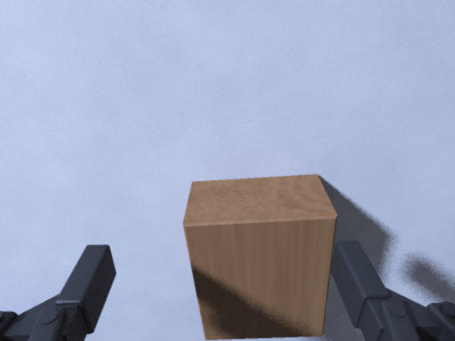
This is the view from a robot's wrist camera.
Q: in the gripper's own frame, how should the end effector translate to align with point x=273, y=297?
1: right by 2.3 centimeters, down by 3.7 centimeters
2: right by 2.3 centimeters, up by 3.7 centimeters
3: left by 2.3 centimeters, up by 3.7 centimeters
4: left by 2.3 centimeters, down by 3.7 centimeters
1
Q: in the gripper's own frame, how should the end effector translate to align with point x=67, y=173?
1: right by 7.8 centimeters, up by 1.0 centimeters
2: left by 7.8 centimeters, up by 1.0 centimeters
2
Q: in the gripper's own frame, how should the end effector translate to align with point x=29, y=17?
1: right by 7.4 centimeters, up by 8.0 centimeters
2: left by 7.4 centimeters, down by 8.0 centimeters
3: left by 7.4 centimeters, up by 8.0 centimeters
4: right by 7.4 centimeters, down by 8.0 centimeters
3
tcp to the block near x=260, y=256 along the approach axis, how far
1.1 centimeters
